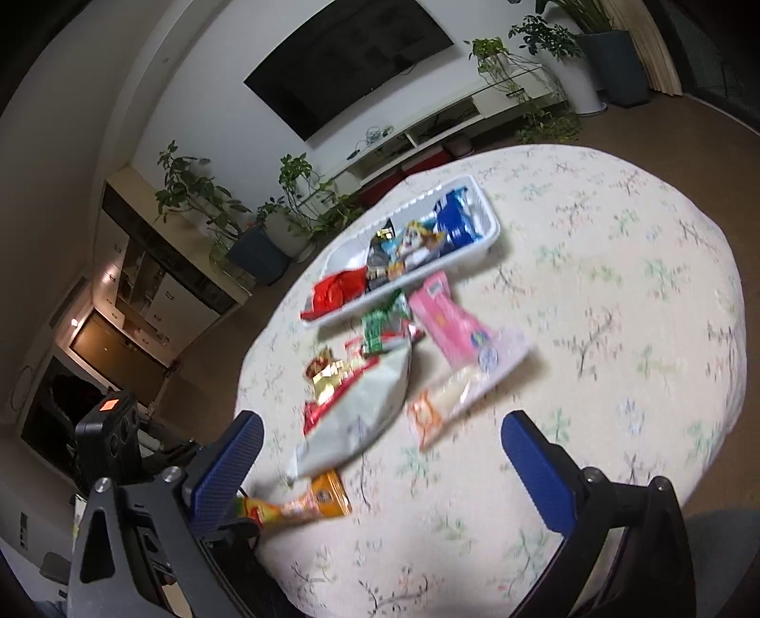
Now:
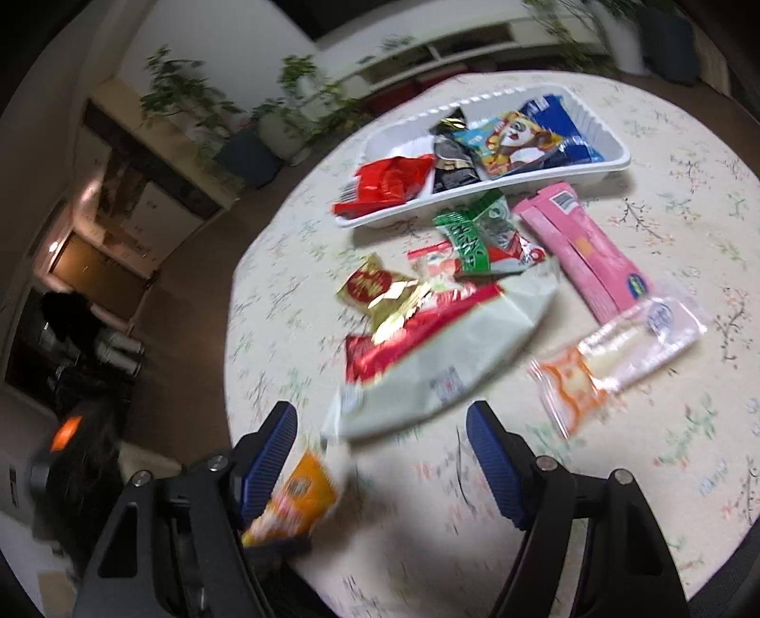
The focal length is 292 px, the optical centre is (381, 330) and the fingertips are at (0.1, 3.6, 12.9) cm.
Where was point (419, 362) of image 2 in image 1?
[336, 414]
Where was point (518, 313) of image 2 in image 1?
[389, 374]
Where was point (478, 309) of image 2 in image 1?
[363, 374]
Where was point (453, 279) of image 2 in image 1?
[363, 358]
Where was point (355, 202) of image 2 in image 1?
[312, 311]
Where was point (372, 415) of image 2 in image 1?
[315, 456]
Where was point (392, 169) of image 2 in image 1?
[336, 282]
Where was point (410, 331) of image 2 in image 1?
[334, 395]
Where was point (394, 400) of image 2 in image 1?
[327, 444]
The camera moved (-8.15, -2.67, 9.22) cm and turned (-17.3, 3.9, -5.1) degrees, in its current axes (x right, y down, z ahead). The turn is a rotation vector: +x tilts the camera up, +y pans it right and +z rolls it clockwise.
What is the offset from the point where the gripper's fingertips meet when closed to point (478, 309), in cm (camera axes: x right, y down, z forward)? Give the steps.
Same point in image 1: (363, 374)
Lens distortion: small
Corrected for the turn = (363, 374) rotated by (17.3, -3.9, 5.1) degrees = (343, 283)
Disparity in x = 343 - 478 = -135 px
Pixels from centre = 343 - 381 = -38 px
Depth = (focal length × move right - pixels from centre × move ahead) / disparity = (292 × (-8.15) - (-38) × 9.22) / (-135) = (-2379.8 - (-350.36)) / (-135) = -2029.44 / (-135) = 15.0 cm
Right of the camera ≈ 5.2 cm
Down from the camera ≈ -1.1 cm
From the fingertips = (right, down, depth) - fingertips = (5.2, -1.1, 15.0) - (0.1, 3.6, 12.9) = (5.1, -4.7, 2.1) cm
Would closing now pinch that exact spot? no
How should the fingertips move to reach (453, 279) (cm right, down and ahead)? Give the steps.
Same point in image 1: (363, 358)
Lens distortion: small
Corrected for the turn = (363, 358) rotated by (17.3, -3.9, 5.1) degrees = (344, 266)
Disparity in x = 344 - 453 = -109 px
Pixels from centre = 344 - 381 = -37 px
Depth = (focal length × move right - pixels from centre × move ahead) / disparity = (292 × (-8.15) - (-37) × 9.22) / (-109) = (-2379.8 - (-341.14)) / (-109) = -2038.66 / (-109) = 18.7 cm
Right of the camera ≈ 4.8 cm
Down from the camera ≈ -3.3 cm
From the fingertips = (right, down, depth) - fingertips = (4.8, -3.3, 18.7) - (0.1, 3.6, 12.9) = (4.7, -6.9, 5.8) cm
Would closing now pinch that exact spot? no
